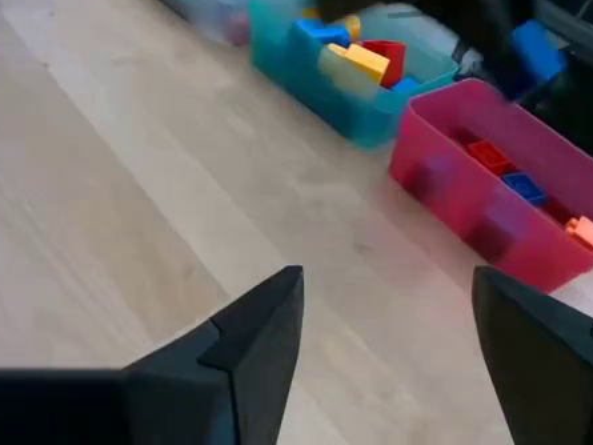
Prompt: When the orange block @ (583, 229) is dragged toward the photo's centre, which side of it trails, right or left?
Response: right

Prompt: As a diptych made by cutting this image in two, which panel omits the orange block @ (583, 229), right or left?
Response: left

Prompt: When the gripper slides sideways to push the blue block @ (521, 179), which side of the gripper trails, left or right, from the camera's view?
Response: left

